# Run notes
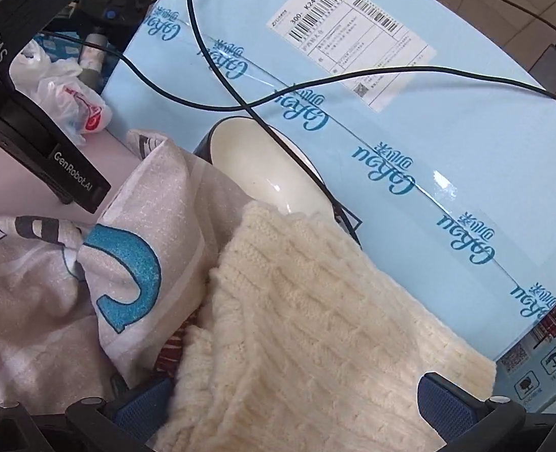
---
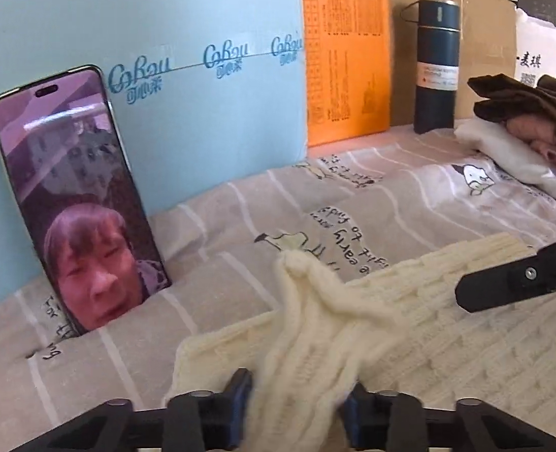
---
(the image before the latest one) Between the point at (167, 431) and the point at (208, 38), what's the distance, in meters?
0.324 meters
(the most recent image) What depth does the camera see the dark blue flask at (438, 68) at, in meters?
0.495 meters
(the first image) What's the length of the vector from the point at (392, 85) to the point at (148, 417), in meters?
0.280 meters
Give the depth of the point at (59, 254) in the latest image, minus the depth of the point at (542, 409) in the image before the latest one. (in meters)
-0.072 meters
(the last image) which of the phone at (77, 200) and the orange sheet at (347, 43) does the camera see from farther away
the orange sheet
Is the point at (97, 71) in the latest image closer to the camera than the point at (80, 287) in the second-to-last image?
nope
